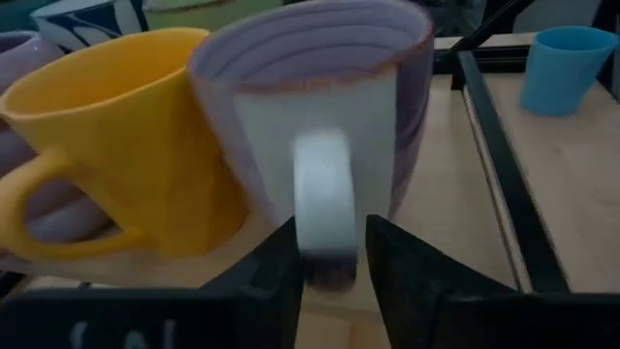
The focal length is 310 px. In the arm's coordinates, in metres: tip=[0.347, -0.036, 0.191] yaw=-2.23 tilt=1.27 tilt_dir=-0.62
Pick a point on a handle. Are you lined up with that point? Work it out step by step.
Handle: at (325, 198)
Spot straight below the gripper: (341, 232)
Offset right in the picture ≈ -0.003 m
Offset up in the picture ≈ -0.015 m, after correcting for the viewing angle (in raw pixels, the point is above the landing spot)
Picture right, in the arm's axes = (cos(yaw), sin(yaw)) = (cos(-2.23), sin(-2.23)) = (-0.612, -0.790)
Picture up, in the arm's axes = (-sin(yaw), cos(yaw)) = (0.790, -0.612)
Move = offset right × picture right + offset up × picture up = -0.003 × (-0.612, -0.790) + (-0.015) × (0.790, -0.612) = (-0.010, 0.012) m
Target = tip + move = (0.347, -0.036) + (-0.010, 0.012) = (0.337, -0.024) m
Distance to move = √((-0.010)² + 0.012²) = 0.016 m
Lined up (within 0.02 m)? 0.016 < 0.02, so yes
